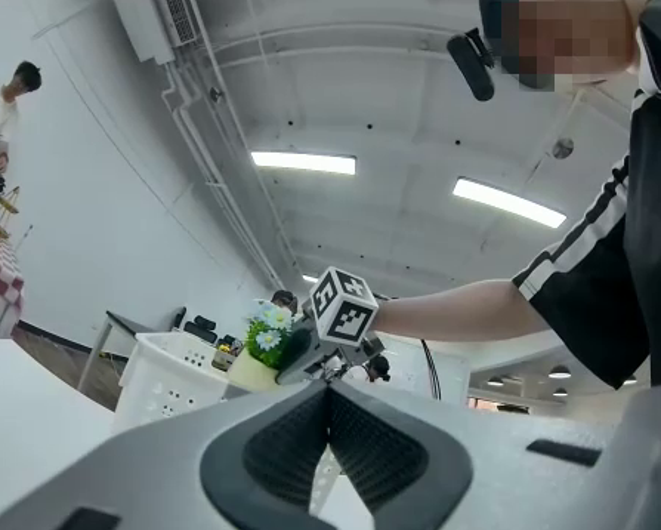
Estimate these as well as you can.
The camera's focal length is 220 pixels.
(1) Do you think the spot at (346, 138) or the flowers at (265, 338) is closer to the camera? Use a full sentence.
Solution: Looking at the spot at (346, 138) and the flowers at (265, 338), the camera sits closer to the flowers at (265, 338).
(2) What is the Euclidean distance between the spot at (522, 216) and the flowers at (265, 338) in cm? Use a full sentence.
Solution: Taking depth into account, the spot at (522, 216) and the flowers at (265, 338) are 376 cm apart.
(3) am i right that the spot at (331, 277) is further from camera than the spot at (323, 172)
Solution: nope
